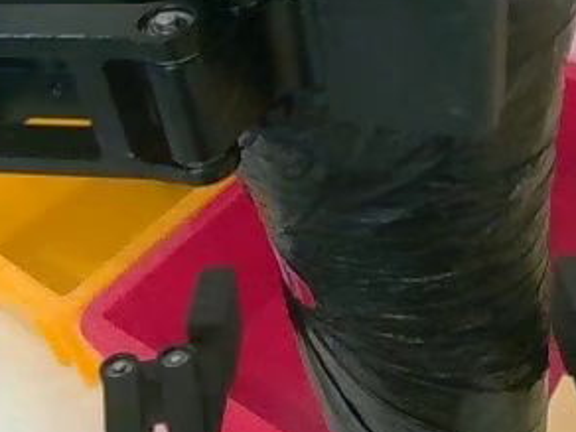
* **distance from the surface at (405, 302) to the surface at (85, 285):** 22.8 cm
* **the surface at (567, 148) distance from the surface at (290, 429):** 19.6 cm
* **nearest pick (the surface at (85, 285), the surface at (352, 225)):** the surface at (352, 225)
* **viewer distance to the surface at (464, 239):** 12.2 cm
